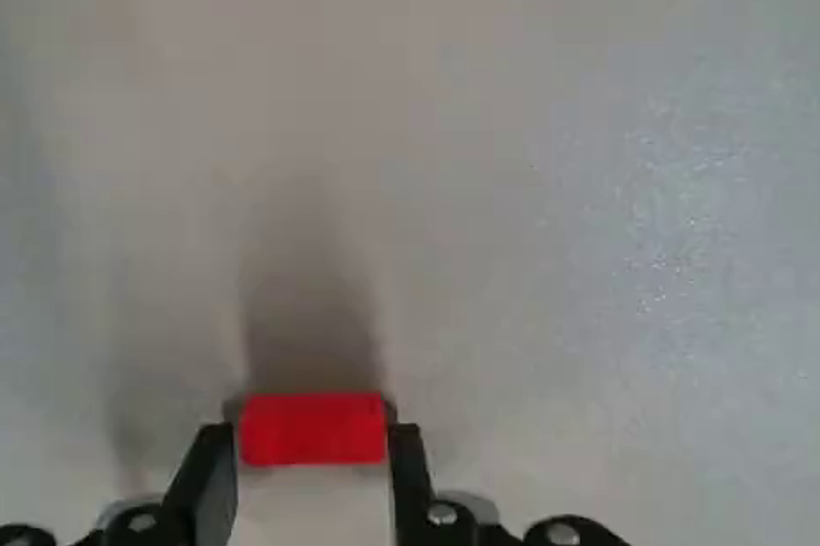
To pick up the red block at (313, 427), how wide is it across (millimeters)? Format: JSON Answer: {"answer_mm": 14}
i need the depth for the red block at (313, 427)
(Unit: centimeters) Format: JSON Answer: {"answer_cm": 14.9}
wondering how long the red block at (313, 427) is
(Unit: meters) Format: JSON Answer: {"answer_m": 0.031}
